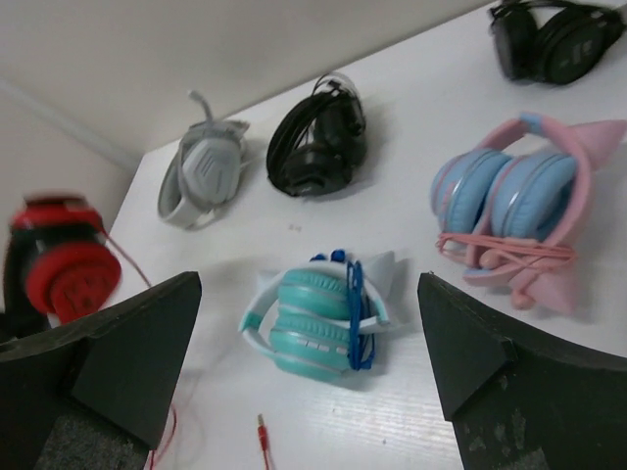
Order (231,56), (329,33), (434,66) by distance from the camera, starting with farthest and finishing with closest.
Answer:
(231,56) → (329,33) → (434,66)

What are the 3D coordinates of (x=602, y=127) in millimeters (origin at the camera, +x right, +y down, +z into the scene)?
(230, -86, 313)

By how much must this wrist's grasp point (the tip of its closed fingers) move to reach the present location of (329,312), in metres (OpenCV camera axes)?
(0.013, 0.058, 0.219)

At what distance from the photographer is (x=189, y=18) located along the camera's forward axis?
0.610 m

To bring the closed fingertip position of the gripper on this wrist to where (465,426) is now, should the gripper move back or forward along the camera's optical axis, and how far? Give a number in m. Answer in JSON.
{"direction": "back", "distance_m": 0.048}

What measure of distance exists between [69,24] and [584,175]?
79.2cm

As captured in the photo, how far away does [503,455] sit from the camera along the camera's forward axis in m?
0.081

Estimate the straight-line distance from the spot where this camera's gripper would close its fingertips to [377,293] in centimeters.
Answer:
22.7

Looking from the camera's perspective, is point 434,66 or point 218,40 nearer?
point 434,66

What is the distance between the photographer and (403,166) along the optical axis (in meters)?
0.480

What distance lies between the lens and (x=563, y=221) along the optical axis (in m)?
0.295

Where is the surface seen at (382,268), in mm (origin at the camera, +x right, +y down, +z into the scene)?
(61, 37, 389)

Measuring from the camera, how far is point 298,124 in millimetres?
605

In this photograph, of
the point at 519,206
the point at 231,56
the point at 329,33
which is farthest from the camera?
the point at 231,56

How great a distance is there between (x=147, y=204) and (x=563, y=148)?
30.18 inches

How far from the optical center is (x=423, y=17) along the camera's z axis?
563 mm

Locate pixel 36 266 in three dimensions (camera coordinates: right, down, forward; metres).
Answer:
(-0.277, 0.034, 0.369)

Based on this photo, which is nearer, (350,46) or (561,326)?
(561,326)

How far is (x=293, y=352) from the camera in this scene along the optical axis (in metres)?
0.353

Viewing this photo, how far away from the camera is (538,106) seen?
41.4 centimetres

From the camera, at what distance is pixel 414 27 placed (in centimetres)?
57.9

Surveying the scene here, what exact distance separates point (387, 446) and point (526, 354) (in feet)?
1.030

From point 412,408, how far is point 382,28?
53.1 centimetres

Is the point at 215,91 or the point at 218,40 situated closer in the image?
the point at 218,40

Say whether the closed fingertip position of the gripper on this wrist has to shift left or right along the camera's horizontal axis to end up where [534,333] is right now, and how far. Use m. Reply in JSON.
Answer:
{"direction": "right", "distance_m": 0.055}

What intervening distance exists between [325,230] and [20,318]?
1.113 feet

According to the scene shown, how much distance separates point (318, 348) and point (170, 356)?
0.782 ft
